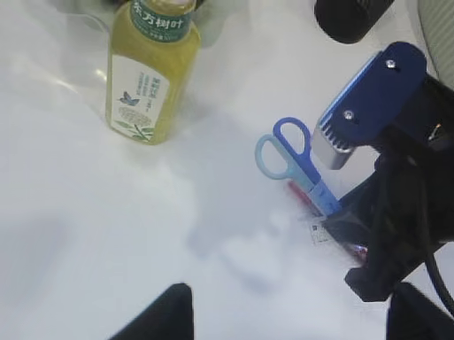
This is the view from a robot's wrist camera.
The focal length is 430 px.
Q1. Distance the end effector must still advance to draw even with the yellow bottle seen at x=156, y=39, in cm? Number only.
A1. 22.2

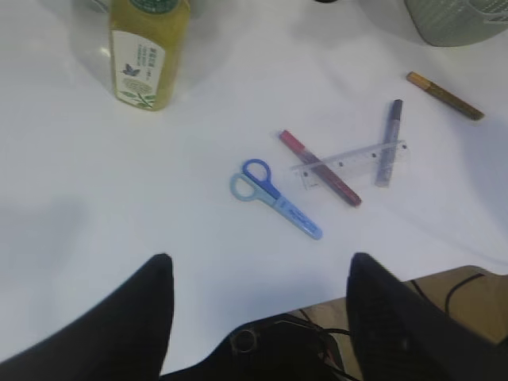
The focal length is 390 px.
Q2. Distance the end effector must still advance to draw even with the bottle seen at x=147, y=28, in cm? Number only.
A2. 22.9

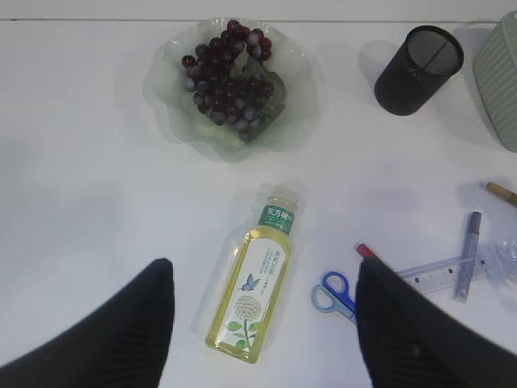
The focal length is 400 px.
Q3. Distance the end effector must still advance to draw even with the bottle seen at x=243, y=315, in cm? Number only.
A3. 24.1

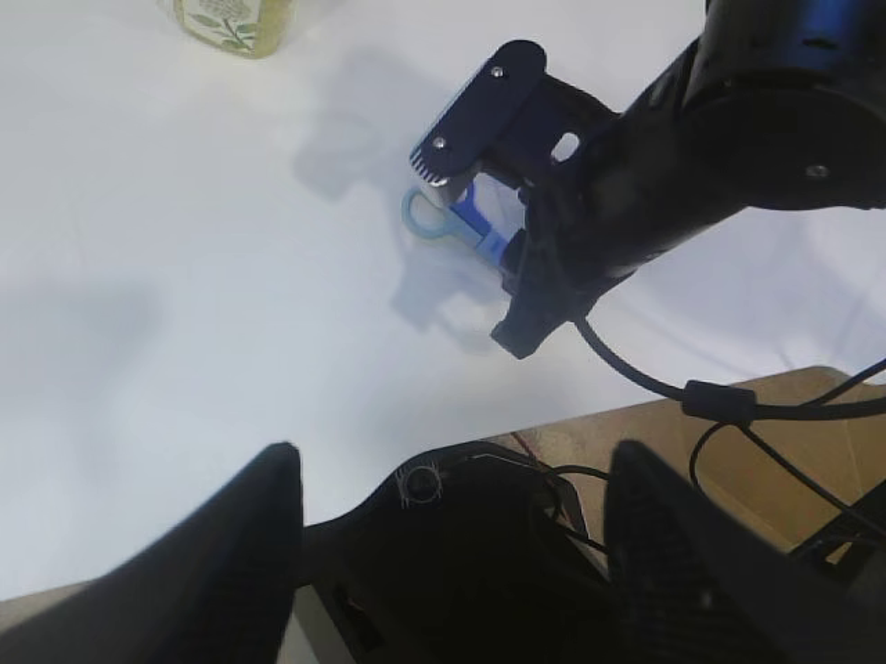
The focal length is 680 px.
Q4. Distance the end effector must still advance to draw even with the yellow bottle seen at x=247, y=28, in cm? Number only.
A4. 29.4

